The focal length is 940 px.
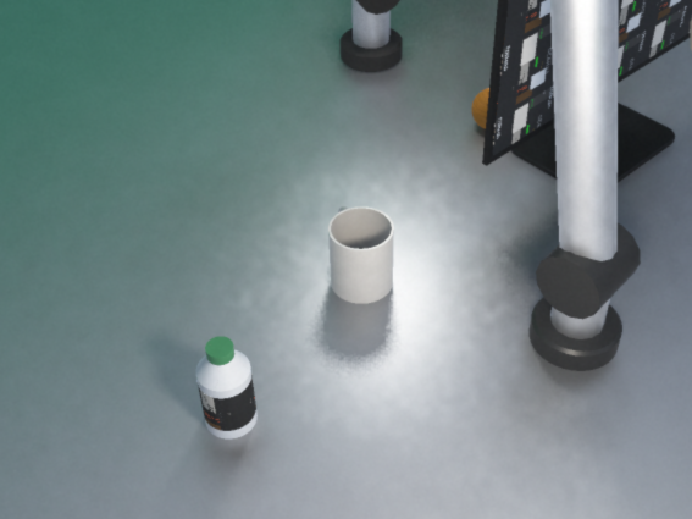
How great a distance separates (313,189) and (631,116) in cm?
52.5

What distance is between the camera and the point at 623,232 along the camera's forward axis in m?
1.060

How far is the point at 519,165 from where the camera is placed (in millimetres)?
1411

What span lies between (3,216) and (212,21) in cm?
60.3

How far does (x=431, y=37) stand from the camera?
1686mm

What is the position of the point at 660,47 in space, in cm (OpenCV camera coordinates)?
(48.1, -32.4, 142.5)

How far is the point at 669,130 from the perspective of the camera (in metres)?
1.451

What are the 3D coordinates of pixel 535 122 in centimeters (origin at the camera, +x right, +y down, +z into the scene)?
(25.9, -18.7, 128.1)

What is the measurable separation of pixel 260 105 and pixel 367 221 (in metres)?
0.418

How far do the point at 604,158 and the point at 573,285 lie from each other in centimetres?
15.7

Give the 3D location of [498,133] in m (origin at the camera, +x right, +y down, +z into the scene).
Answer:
(0.201, -0.165, 1.230)

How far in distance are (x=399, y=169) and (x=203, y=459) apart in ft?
1.856

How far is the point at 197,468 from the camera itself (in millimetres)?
1035

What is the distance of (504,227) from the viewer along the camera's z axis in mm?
1310

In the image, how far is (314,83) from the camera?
158.4cm

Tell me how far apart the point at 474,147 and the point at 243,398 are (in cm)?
61.5

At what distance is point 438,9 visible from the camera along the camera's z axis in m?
1.759

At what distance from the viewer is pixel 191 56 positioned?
1.655 metres
